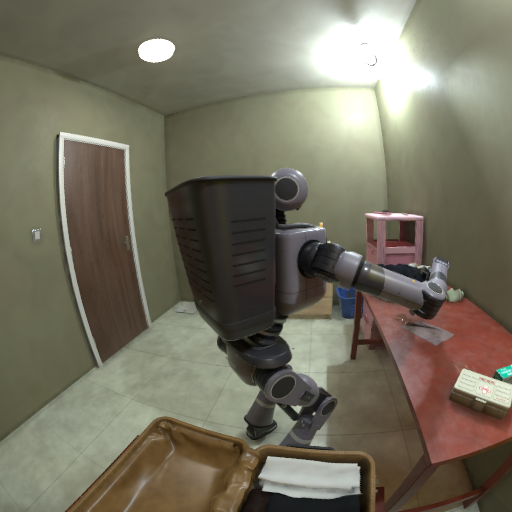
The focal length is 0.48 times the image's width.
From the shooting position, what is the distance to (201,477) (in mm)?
510

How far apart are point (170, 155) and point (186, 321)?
2.144 m

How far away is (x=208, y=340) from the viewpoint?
2.269 metres

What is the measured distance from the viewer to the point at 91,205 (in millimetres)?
1776

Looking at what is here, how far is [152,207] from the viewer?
2744 millimetres

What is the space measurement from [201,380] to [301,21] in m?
2.811

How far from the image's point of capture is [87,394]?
1.362 meters

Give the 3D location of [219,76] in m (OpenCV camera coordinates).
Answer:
(-0.372, -1.831, 1.995)

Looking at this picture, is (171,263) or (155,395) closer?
(155,395)

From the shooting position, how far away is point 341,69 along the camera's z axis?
1.853 m

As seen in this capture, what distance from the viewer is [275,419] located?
4.117 ft

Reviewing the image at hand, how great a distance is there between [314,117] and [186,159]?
166.9cm

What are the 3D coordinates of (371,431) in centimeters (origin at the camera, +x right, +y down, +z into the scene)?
(66.3, 100.8, 103.2)

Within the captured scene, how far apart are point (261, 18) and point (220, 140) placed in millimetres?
1687

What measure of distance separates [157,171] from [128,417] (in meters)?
2.707

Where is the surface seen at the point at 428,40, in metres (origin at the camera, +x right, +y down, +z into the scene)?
(1.079, -1.348, 0.806)

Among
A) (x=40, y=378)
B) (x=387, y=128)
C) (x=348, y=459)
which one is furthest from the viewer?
(x=387, y=128)

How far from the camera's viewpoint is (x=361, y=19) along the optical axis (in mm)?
1042

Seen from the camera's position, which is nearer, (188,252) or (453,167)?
(188,252)

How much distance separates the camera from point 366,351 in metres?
1.834

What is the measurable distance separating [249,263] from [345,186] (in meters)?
2.315

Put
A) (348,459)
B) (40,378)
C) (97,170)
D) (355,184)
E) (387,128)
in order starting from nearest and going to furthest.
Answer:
(348,459)
(40,378)
(97,170)
(387,128)
(355,184)

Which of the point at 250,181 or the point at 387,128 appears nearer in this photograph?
the point at 250,181
